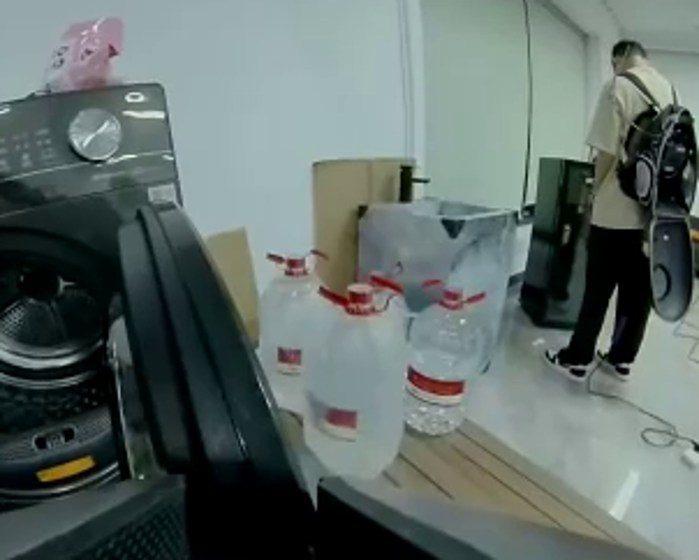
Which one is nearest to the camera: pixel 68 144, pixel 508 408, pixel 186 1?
pixel 68 144

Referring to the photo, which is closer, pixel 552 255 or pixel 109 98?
pixel 109 98

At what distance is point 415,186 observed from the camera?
1.75 metres

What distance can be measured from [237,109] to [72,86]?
85.2cm

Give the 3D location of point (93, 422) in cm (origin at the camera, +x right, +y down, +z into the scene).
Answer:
(-43.0, 24.8, 46.1)

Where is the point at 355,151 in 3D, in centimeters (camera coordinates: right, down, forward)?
(4.0, -58.1, 156.7)

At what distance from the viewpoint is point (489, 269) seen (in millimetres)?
1507

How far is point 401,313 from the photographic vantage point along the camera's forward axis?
35.03 inches

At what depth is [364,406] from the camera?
820 mm

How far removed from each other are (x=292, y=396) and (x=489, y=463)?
2.320 ft

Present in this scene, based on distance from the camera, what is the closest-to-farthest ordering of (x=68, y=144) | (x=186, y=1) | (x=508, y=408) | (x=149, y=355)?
(x=149, y=355) → (x=68, y=144) → (x=186, y=1) → (x=508, y=408)

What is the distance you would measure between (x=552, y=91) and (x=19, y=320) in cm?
423.4

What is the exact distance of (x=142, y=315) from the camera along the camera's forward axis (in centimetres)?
11.1

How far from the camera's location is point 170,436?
94 mm

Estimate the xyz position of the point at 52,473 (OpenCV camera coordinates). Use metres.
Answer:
(-0.485, 0.331, 0.394)

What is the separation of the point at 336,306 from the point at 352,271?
0.84m

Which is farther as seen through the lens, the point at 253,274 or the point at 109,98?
the point at 253,274

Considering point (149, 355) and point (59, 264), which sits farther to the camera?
point (59, 264)

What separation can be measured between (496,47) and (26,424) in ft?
10.73

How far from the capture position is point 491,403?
4.961ft

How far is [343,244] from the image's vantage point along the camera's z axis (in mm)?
1604

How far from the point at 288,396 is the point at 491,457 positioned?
0.74 meters

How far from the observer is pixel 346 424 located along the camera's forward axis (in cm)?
82.8
